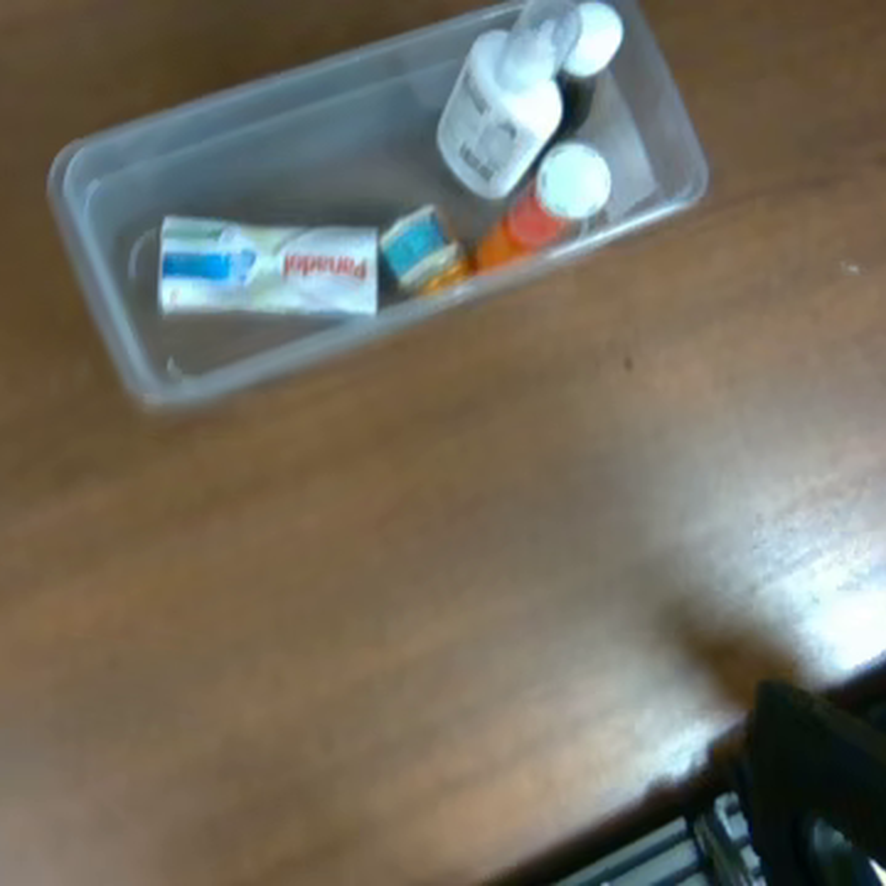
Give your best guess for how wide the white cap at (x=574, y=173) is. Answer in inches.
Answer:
1.3 inches
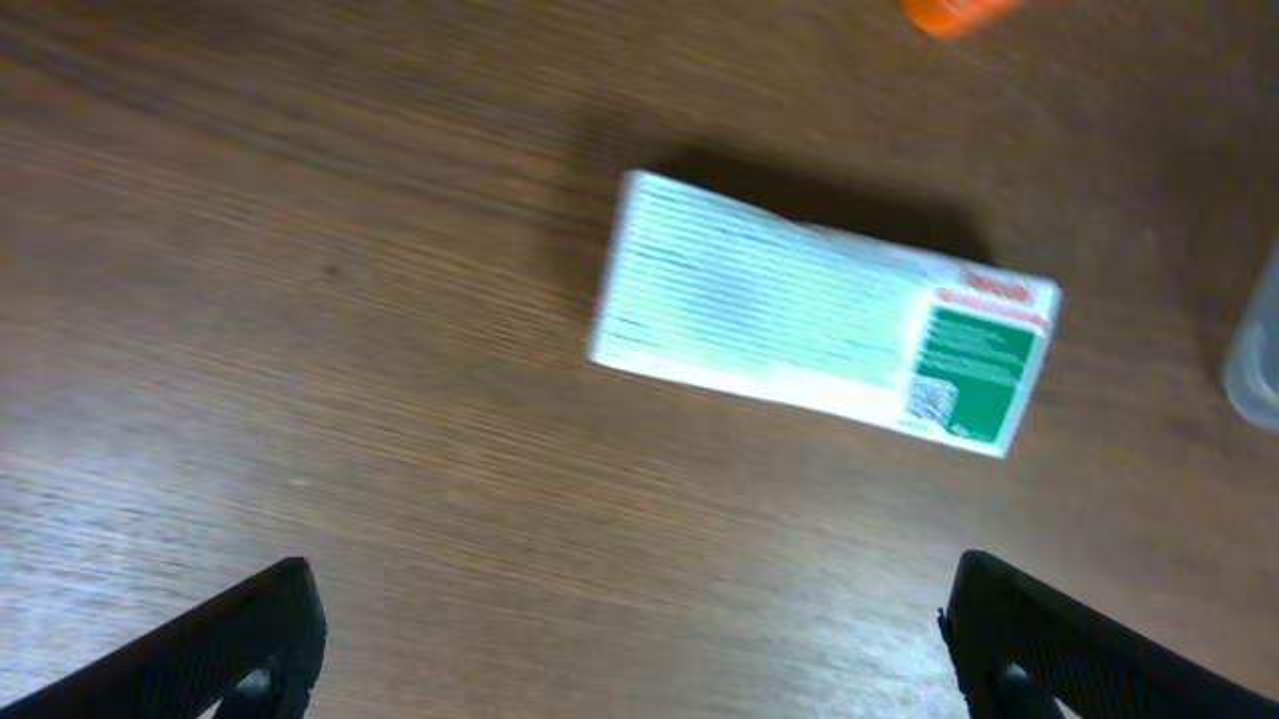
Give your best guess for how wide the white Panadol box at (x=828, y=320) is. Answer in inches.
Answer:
1.8 inches
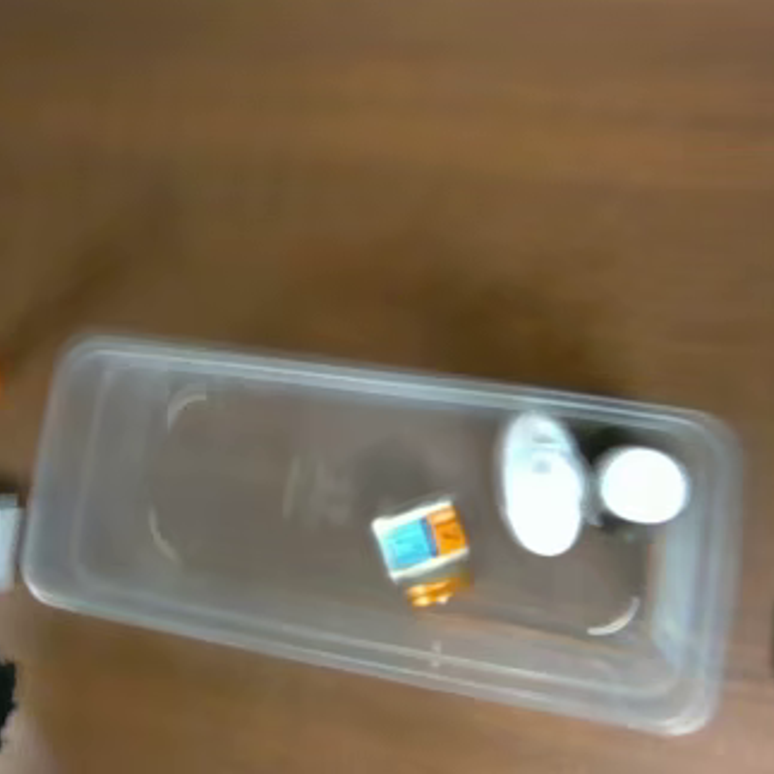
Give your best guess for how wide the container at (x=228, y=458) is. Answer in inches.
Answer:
6.7 inches
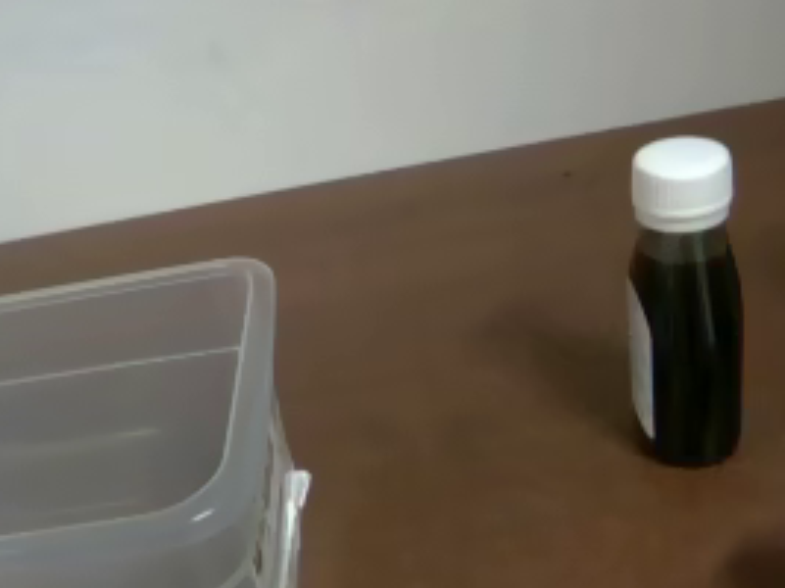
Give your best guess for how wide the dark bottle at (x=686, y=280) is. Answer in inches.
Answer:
1.3 inches
